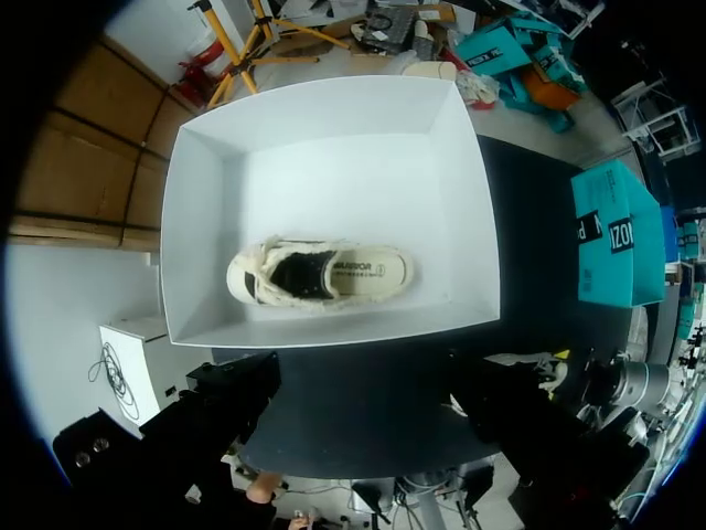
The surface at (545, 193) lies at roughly 35.2 centimeters from the camera.
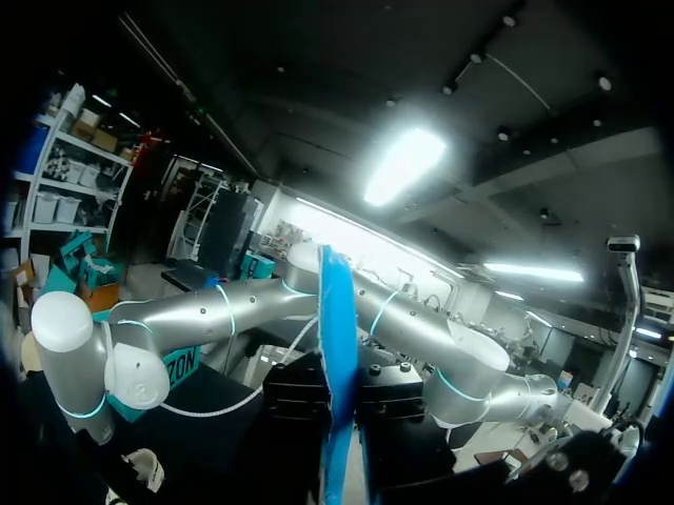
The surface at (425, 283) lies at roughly 554.6 centimeters from the camera.
